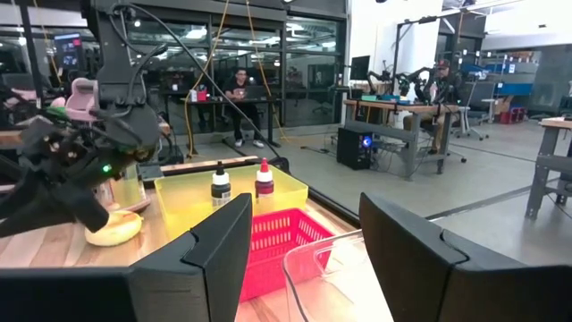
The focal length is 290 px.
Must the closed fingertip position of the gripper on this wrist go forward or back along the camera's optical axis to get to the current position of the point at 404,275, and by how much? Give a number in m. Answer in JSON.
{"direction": "back", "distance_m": 0.035}

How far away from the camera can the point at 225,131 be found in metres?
4.916

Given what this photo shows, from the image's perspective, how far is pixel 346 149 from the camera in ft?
11.441

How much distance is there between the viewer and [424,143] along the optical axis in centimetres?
330.2

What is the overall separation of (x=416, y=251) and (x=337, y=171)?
342.3 cm

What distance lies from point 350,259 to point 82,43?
3360 millimetres

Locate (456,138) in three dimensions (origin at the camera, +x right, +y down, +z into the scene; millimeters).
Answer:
(3030, -348, 5061)

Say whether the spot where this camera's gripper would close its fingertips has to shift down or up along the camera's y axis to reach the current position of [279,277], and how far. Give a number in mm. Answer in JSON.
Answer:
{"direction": "down", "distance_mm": 129}

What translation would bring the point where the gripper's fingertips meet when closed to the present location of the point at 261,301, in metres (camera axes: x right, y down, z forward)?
(-0.038, 0.153, 0.233)

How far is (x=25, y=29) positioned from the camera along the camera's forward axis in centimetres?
204.9

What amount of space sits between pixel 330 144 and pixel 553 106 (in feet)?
12.797

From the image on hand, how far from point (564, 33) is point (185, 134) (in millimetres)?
6192

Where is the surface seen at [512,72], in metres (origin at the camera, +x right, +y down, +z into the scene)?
(4.037, -1.502, 5.048)

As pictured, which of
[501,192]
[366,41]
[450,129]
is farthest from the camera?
[366,41]

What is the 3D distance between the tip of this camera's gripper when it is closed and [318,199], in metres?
0.527

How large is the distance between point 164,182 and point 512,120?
255.91 inches

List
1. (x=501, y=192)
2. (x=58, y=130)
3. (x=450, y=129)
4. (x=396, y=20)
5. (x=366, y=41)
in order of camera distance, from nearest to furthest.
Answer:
1. (x=58, y=130)
2. (x=501, y=192)
3. (x=450, y=129)
4. (x=396, y=20)
5. (x=366, y=41)

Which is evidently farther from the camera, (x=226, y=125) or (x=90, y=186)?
(x=226, y=125)

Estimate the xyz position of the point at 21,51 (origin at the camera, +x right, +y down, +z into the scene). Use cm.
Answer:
(-300.4, -121.6, 326.8)

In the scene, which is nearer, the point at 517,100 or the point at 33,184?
the point at 33,184

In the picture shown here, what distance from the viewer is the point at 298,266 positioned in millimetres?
286

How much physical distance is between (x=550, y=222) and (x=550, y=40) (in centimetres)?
401.8

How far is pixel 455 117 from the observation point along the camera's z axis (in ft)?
10.328

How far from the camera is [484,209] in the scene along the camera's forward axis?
2.471m

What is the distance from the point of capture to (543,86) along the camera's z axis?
4921 mm

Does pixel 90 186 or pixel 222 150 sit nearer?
pixel 90 186

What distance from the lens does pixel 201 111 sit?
4707 mm
